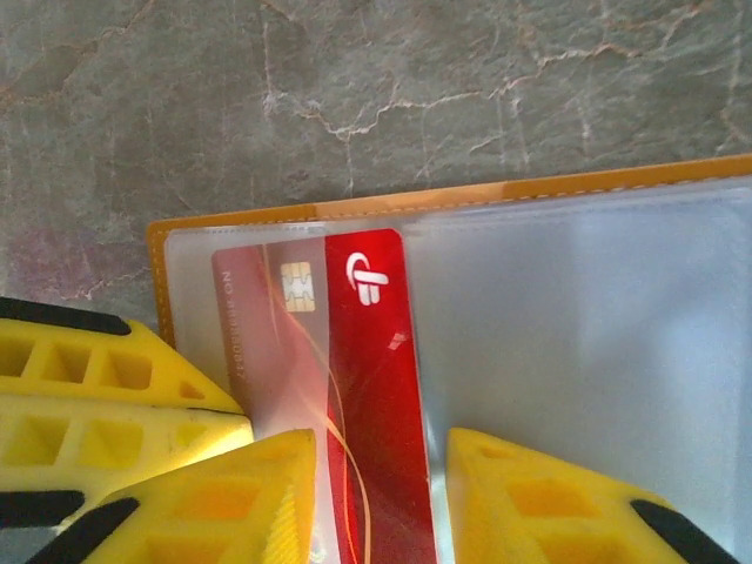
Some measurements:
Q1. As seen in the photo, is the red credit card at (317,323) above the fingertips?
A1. Yes.

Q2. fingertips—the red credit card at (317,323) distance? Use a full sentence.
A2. Measured from the fingertips, the red credit card is 3.0 cm away.

